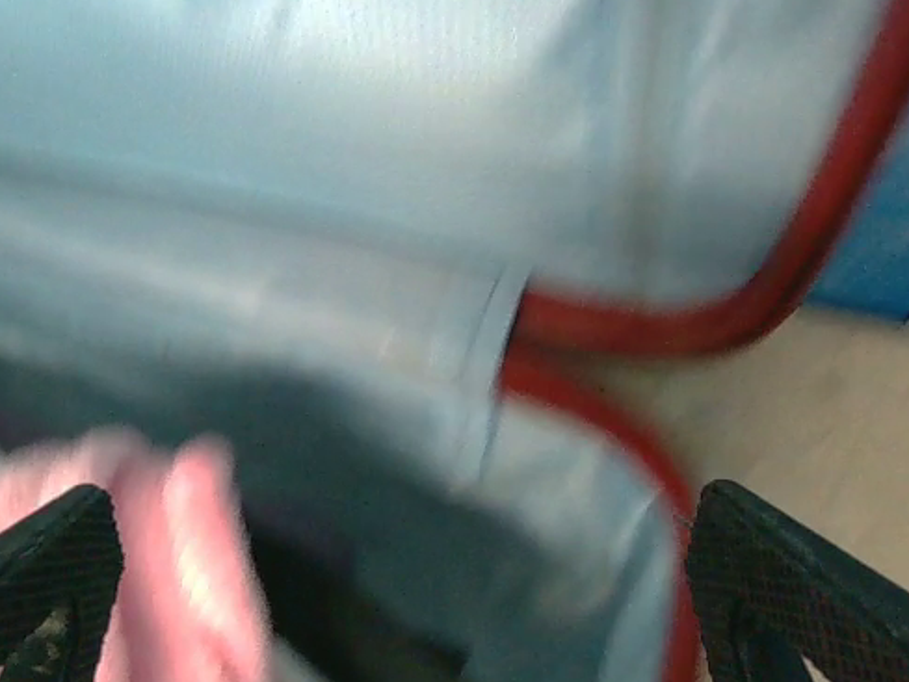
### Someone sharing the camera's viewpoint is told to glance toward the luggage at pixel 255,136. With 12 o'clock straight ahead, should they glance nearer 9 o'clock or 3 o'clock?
9 o'clock.

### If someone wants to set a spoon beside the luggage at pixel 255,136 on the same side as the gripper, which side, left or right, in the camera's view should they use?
Right.

